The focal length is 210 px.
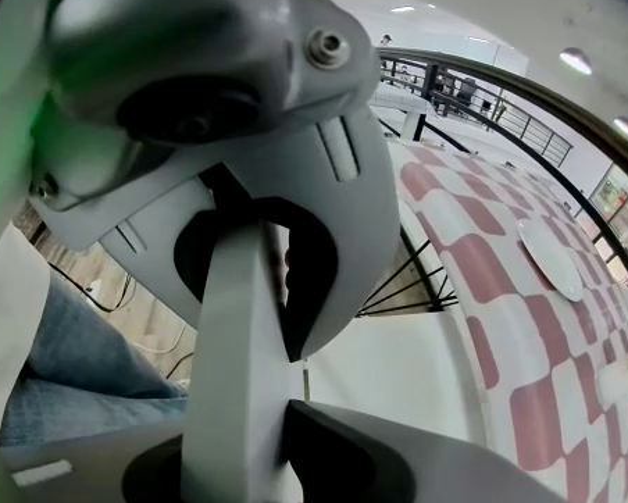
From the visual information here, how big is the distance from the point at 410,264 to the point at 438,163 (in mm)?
896

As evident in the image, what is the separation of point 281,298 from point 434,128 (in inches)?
57.22

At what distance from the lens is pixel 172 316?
33.74 inches

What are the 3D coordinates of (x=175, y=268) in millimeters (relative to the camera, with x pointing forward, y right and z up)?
(77, -58, -5)

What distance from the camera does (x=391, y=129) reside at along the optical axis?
5.117ft

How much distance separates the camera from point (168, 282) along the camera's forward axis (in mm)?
80

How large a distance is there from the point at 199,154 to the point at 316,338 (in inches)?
3.74

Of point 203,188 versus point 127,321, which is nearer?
point 203,188

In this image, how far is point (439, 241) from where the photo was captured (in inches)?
11.01

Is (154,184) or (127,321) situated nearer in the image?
(154,184)

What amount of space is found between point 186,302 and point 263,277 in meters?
0.05

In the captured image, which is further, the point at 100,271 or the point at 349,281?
the point at 100,271

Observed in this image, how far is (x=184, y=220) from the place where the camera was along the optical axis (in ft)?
0.22

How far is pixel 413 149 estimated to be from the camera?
426 millimetres

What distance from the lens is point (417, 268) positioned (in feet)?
3.84

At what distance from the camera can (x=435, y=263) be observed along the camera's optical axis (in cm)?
109.1

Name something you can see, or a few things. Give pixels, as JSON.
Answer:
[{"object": "silver screw", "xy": [324, 40]}]

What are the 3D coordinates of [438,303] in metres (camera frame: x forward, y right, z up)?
(0.981, 0.625, -0.231)
